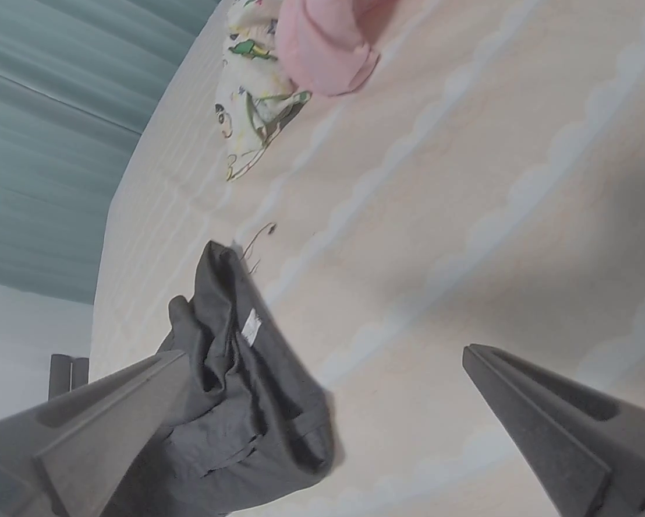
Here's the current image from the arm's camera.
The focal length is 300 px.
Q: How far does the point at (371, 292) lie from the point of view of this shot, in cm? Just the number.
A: 17.5
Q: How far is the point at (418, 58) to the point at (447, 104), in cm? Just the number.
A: 5.1
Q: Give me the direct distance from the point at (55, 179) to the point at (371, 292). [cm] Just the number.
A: 200.7
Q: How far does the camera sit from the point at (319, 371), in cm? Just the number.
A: 19.1
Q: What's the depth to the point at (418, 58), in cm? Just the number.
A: 17.5
